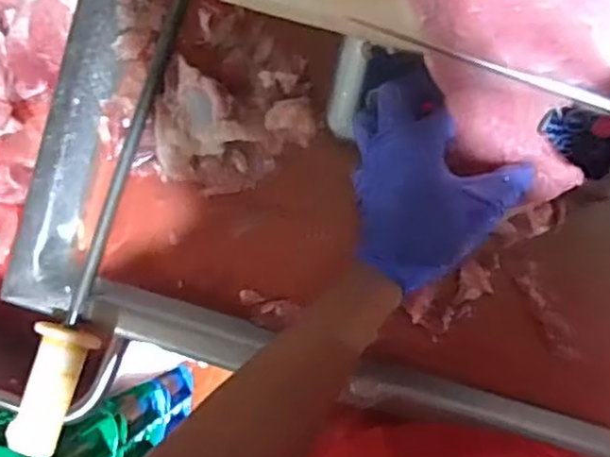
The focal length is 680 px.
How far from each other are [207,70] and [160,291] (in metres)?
0.185

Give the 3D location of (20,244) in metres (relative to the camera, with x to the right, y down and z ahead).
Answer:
(-0.239, 0.013, 0.559)

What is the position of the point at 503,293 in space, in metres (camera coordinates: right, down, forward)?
(0.155, 0.053, 0.549)

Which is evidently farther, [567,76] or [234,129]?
[234,129]

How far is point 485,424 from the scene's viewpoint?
1.616ft

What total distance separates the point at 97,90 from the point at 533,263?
378 mm

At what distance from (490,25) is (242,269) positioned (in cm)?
27.4

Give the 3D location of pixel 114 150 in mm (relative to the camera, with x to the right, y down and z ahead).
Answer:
(-159, -63, 568)

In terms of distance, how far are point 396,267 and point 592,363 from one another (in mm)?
223

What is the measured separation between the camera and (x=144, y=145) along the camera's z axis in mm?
565

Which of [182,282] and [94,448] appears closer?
[182,282]

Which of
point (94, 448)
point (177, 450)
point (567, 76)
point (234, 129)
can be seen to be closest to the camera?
point (177, 450)

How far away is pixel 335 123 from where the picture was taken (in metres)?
0.534

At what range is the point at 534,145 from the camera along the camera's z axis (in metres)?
0.456

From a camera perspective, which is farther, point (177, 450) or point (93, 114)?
point (93, 114)

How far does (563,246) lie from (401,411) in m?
0.180

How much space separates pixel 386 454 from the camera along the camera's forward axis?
469 millimetres

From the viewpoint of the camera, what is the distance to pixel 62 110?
22.04 inches

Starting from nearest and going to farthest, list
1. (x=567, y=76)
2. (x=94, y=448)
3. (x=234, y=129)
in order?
1. (x=567, y=76)
2. (x=234, y=129)
3. (x=94, y=448)

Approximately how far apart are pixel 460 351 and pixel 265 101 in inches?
10.01

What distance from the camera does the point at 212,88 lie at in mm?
546

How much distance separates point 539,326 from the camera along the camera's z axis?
54.7 centimetres

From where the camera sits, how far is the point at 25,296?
1.802 ft
